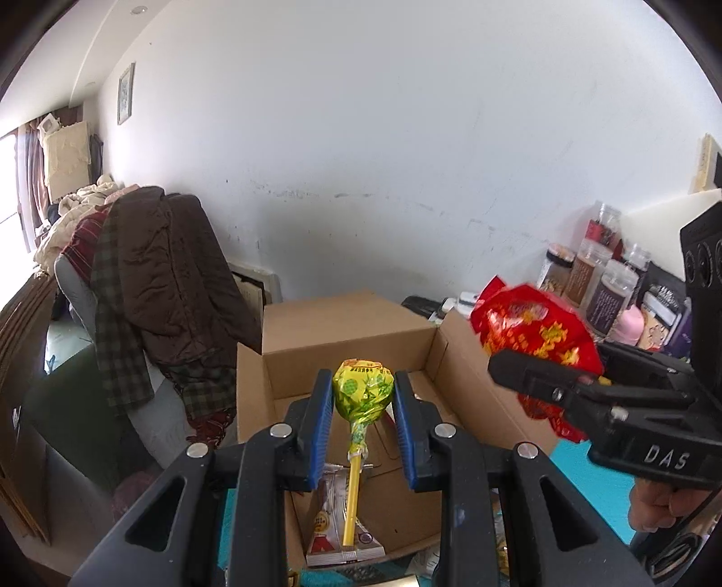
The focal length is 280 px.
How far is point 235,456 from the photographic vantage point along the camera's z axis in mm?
66

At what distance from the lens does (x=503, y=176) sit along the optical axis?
1.357 ft

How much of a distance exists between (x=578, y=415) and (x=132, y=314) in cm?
69.0

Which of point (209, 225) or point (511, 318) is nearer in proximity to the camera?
point (511, 318)

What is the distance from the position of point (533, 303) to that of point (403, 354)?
284 mm

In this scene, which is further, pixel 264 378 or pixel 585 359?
pixel 264 378

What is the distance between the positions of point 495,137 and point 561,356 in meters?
0.462

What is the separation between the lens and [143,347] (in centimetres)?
50.0

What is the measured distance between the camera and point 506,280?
1.646ft

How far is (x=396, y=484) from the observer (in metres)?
0.255

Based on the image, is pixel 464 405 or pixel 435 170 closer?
pixel 464 405

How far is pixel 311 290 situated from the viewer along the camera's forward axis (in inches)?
30.79

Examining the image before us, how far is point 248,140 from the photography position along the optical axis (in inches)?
24.82

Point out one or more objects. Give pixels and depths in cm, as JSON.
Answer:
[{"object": "lollipop", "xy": [362, 389], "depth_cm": 10.3}, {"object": "small silver-and-red sachet", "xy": [337, 519], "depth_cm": 18.7}, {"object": "open cardboard box", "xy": [347, 324], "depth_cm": 36.8}]

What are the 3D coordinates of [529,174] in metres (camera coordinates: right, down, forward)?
(0.304, -0.234, 0.386)

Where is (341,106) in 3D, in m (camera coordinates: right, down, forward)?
(-0.039, -0.426, 0.483)

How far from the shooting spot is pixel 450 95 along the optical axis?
37.9 centimetres

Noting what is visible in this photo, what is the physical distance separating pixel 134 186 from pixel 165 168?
16.3cm
